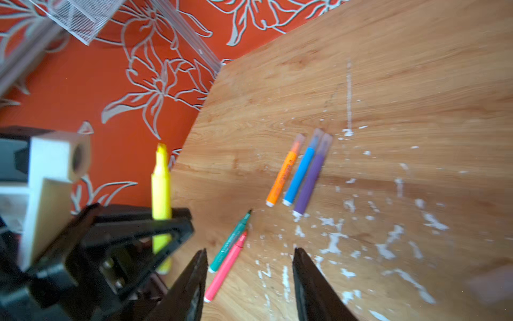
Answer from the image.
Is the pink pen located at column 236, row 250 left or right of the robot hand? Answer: Left.
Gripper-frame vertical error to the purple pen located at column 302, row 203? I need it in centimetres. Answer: Down by 9.4 cm.
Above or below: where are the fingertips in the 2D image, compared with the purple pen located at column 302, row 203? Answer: Below.
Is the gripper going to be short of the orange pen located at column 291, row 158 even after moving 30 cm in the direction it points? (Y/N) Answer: N.
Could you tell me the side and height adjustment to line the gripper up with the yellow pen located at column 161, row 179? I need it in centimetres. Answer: Left by 7.5 cm; up by 0.1 cm.
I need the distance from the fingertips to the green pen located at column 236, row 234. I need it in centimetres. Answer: Approx. 24.2 cm.
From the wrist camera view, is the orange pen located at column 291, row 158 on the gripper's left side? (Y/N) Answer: N.
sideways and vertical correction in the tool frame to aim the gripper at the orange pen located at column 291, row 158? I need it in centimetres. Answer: Right by 7.6 cm; down by 6.1 cm.
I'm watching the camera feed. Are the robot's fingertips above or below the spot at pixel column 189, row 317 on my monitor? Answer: Above.
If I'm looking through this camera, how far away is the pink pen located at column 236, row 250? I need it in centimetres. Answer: Approx. 30.7 cm.
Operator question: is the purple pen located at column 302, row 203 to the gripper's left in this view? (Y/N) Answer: N.
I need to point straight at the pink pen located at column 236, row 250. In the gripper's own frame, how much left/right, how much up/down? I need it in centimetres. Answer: Left by 2.2 cm; down by 18.6 cm.
